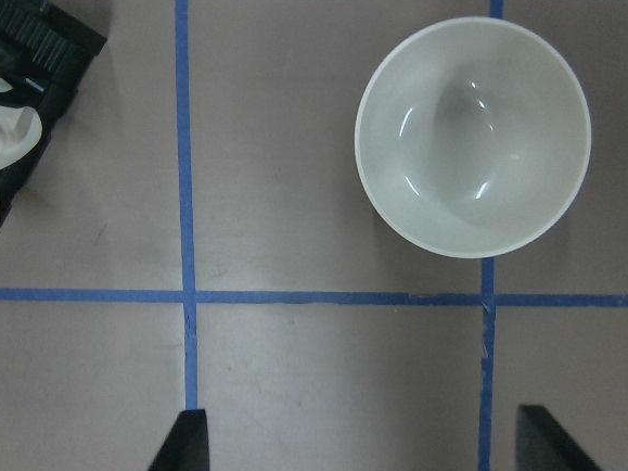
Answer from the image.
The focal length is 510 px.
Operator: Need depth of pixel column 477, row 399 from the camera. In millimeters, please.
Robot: 421 millimeters
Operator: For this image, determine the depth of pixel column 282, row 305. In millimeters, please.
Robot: 416 millimeters
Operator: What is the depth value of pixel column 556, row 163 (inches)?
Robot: 14 inches
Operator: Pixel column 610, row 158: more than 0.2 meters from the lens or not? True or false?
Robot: true
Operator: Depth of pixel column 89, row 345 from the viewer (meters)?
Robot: 0.43 meters
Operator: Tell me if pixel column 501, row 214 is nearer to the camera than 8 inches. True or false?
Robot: false
